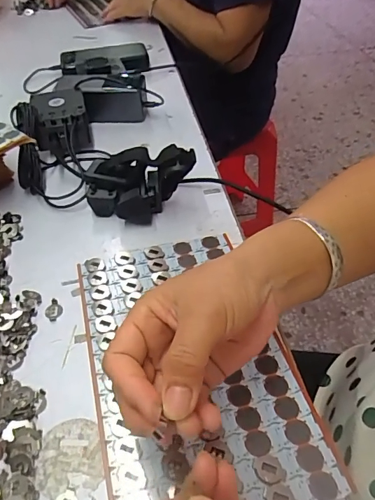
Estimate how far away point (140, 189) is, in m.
0.41
